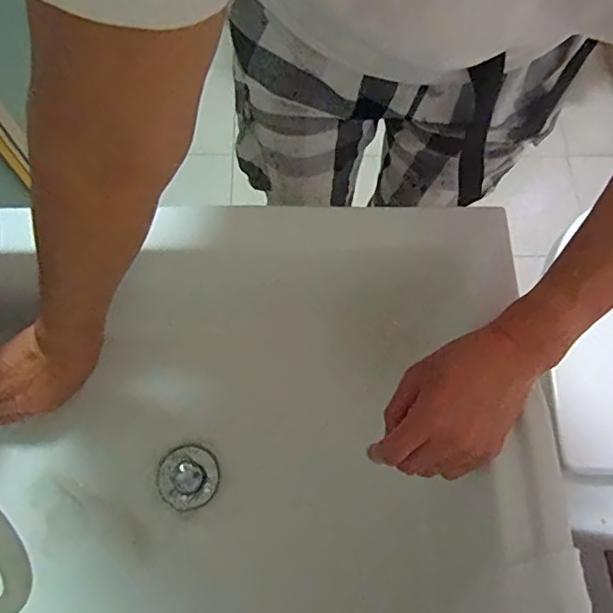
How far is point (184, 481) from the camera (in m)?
0.562
